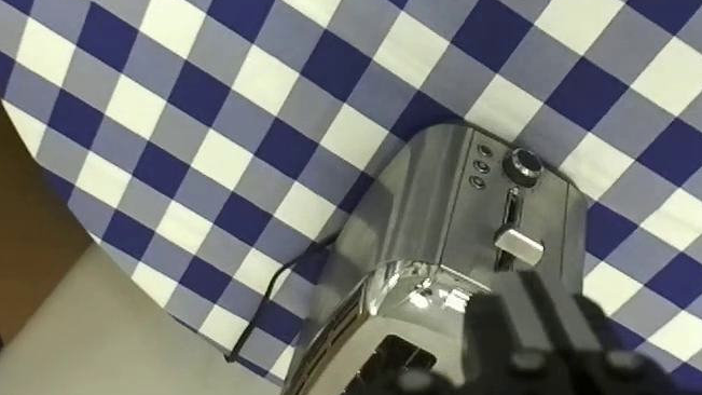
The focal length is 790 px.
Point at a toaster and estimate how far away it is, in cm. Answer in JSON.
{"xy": [467, 214], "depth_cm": 50.9}
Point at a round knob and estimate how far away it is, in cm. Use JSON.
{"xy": [520, 163], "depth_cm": 54.5}
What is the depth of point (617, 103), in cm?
56.0
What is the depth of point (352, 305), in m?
0.490
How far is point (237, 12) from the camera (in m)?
0.581
